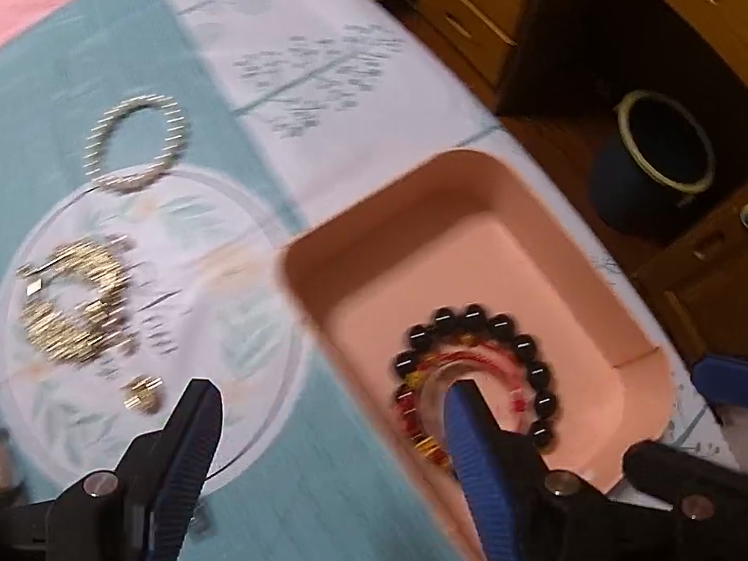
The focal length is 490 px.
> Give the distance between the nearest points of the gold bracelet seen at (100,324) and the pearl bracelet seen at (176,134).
0.038m
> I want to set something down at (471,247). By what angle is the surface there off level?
2°
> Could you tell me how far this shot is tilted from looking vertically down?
19°
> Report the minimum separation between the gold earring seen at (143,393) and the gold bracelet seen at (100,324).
0.019m
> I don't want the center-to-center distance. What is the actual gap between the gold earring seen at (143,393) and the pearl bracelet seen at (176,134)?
0.119m
